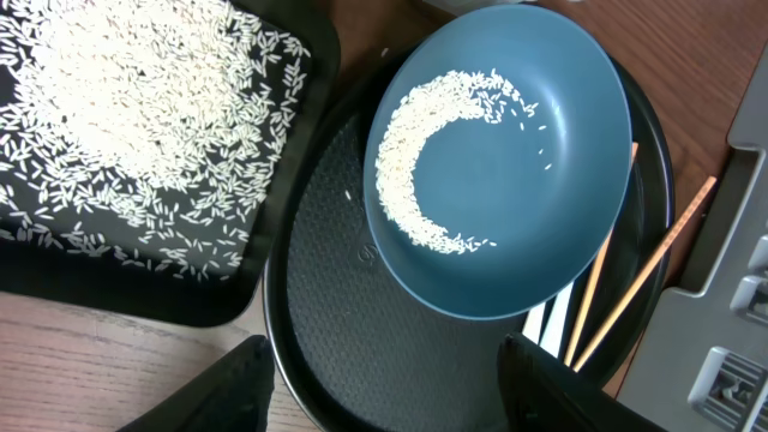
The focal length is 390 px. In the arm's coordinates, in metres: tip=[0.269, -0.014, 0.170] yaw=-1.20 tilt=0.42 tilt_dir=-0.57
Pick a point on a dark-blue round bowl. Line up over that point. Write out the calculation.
Dark-blue round bowl: at (498, 157)
Where the gripper would land: (294, 216)
Gap right in the image ≈ 0.157 m
Gap up in the image ≈ 0.036 m
Image right, in the arm's axes = (cos(yaw), sin(yaw)) = (cos(-1.20), sin(-1.20)) = (0.362, -0.932)
Image up, in the arm's axes = (-sin(yaw), cos(yaw)) = (0.932, 0.362)
Move = gap right × image right + gap up × image up = 0.157 × (0.362, -0.932) + 0.036 × (0.932, 0.362) = (0.090, -0.133) m
Target = tip + move = (0.269, -0.014) + (0.090, -0.133) = (0.359, -0.147) m
Length of the move = √(0.090² + (-0.133)²) = 0.161 m
Lined up to begin with (within 0.02 m)? 0.161 ≥ 0.02, so no
